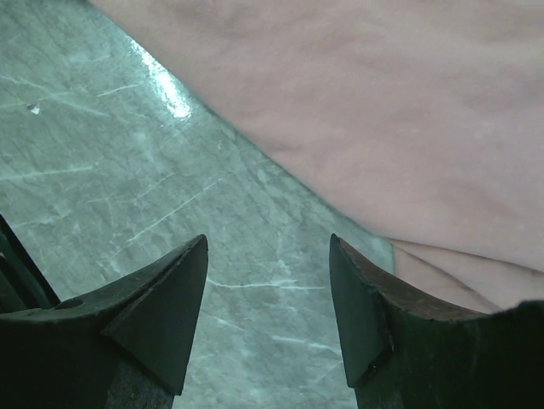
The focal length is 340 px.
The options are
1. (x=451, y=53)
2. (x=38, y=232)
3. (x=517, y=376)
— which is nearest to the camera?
(x=517, y=376)

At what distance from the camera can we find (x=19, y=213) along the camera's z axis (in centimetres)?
25.9

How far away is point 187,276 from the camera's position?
4.67 inches

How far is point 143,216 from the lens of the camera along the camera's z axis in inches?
9.83

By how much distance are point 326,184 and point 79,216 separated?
186 millimetres

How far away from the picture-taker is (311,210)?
237mm

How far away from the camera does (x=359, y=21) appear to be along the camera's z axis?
8.19 inches

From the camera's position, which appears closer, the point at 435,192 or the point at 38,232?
the point at 435,192

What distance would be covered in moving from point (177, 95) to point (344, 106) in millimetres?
113

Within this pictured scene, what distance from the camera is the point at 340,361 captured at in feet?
0.84

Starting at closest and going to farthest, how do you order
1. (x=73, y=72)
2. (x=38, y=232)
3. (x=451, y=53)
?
(x=451, y=53)
(x=73, y=72)
(x=38, y=232)

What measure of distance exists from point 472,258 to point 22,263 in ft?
1.12

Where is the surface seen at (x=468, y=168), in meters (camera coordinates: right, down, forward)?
(0.131, -0.024, 0.220)

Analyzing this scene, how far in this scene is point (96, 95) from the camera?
0.772 feet

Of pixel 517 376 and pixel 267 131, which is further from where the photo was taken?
pixel 267 131

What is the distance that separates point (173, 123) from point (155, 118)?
1.4 cm

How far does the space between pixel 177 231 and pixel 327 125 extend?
13.2 cm

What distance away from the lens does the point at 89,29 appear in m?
0.23

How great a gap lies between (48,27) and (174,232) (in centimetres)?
16.4

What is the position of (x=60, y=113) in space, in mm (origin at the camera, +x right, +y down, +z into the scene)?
(-152, -65, 241)

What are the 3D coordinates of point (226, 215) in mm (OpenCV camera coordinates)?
(-33, 8, 243)

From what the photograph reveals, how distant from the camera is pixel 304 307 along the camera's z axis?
9.91 inches

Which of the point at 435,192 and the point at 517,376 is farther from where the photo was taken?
the point at 435,192
